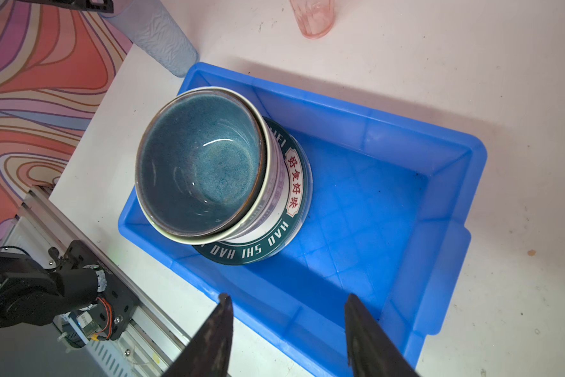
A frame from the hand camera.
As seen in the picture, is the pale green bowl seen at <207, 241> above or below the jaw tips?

In the picture, the pale green bowl seen at <207, 241> is above the jaw tips.

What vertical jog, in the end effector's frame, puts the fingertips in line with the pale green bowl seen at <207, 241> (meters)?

It's 0.049 meters down.

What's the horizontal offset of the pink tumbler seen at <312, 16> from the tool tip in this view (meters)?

0.040 meters right, approximately.

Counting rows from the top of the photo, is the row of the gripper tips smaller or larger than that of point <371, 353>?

The row number is smaller for the gripper tips.

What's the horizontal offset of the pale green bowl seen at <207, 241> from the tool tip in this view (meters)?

0.075 meters left, approximately.

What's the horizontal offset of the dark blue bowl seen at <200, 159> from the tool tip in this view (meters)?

0.112 meters left, approximately.

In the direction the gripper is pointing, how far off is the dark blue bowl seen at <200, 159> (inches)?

7.9 inches from the fingertips.

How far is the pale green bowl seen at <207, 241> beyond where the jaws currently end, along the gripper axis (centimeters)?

9.6 centimeters along the approach axis.

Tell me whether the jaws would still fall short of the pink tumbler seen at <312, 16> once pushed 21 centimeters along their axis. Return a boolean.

true

